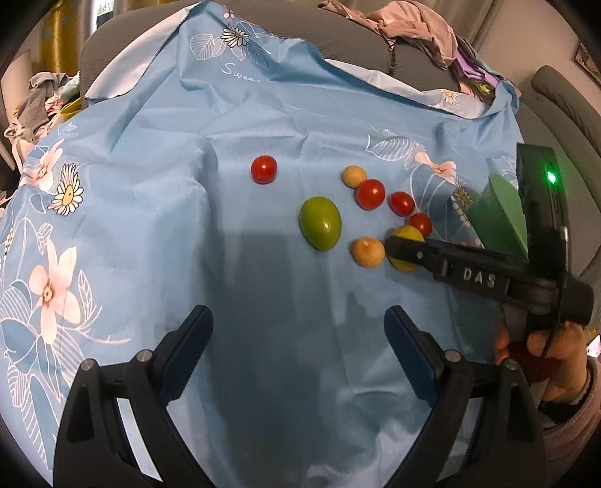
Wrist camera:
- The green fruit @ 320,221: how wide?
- 3.4 cm
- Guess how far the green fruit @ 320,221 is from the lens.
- 17.7 cm
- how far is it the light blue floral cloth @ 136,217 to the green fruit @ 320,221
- 15.4 cm
